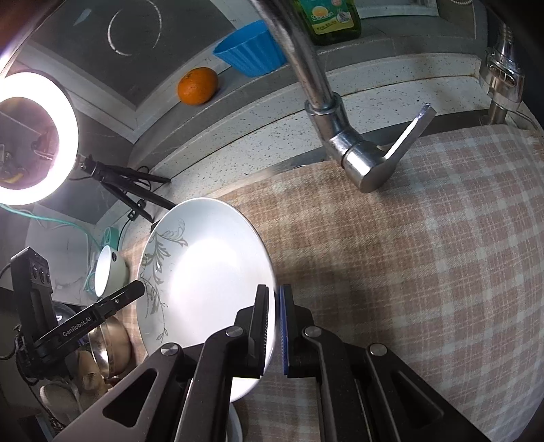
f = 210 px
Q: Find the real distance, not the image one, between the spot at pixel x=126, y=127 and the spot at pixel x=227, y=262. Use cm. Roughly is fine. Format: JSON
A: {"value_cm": 49}
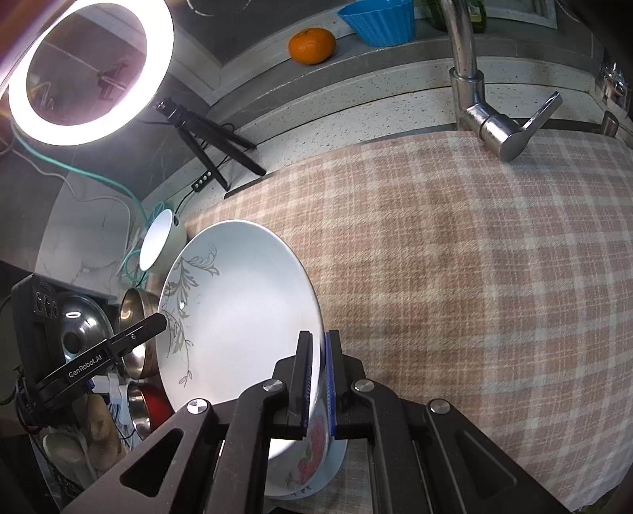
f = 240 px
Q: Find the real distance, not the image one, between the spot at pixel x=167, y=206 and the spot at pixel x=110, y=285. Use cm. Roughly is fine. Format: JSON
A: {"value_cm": 27}
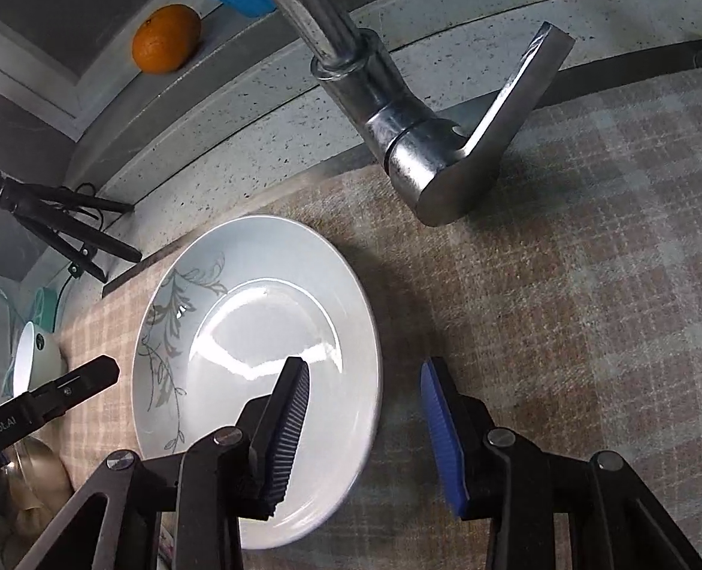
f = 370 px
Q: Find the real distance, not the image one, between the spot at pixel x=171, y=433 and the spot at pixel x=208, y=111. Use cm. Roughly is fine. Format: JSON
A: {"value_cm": 28}
